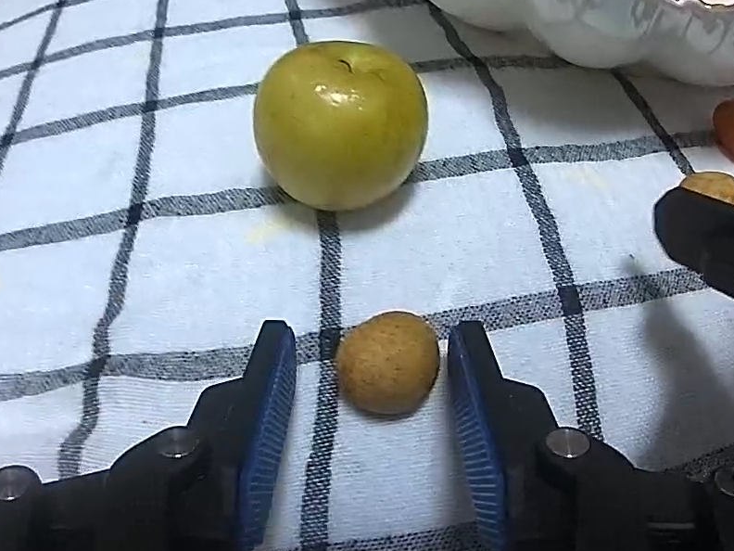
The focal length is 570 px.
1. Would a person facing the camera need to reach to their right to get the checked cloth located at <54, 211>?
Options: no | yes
yes
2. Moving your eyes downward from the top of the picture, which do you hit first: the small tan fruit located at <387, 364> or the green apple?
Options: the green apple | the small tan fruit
the green apple
